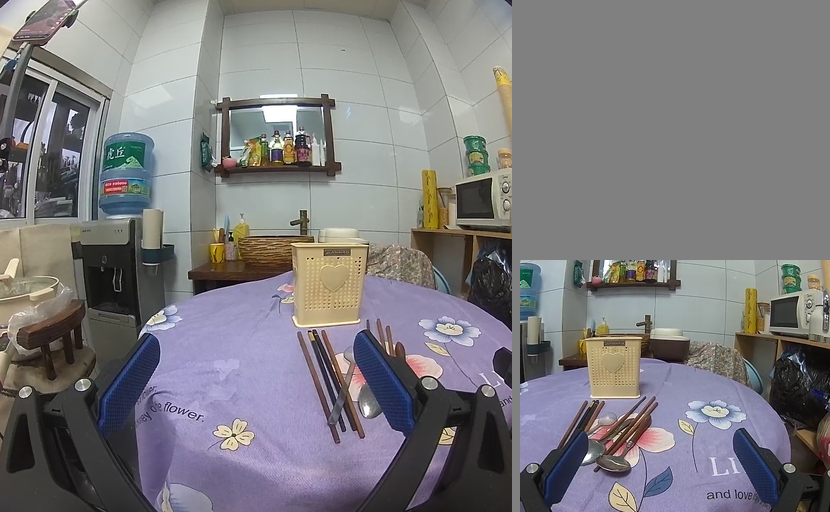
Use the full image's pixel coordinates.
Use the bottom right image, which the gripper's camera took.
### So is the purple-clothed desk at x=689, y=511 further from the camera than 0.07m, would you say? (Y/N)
Y

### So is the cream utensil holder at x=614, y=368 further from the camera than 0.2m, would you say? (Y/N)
Y

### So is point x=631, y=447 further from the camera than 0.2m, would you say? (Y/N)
Y

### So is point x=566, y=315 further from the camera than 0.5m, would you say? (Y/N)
Y

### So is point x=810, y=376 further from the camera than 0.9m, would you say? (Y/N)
N

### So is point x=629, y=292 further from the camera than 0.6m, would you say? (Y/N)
Y

